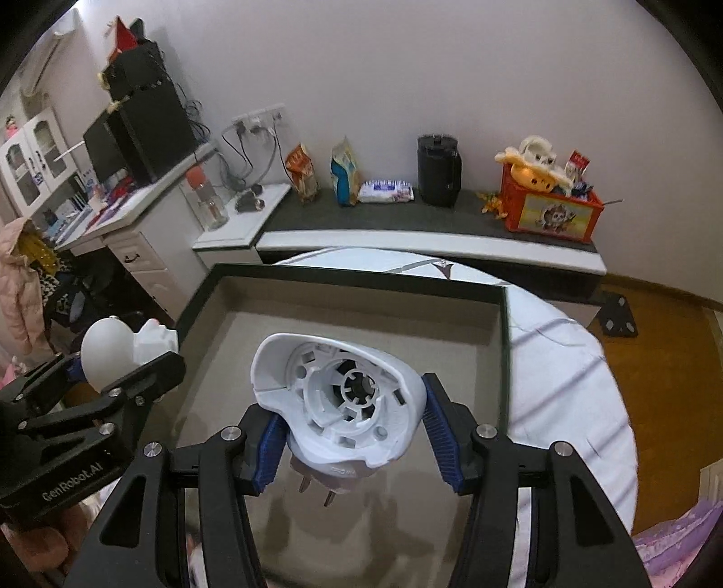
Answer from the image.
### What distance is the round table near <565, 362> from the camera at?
19.5 cm

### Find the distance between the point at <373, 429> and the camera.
8.3 cm

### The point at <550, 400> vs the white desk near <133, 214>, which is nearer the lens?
The point at <550, 400>

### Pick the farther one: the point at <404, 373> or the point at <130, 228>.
The point at <130, 228>

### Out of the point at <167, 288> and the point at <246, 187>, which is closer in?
The point at <167, 288>

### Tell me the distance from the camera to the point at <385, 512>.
15.8 cm

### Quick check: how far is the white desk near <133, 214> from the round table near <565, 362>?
108.1 cm

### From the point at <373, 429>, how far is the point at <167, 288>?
115.8 cm

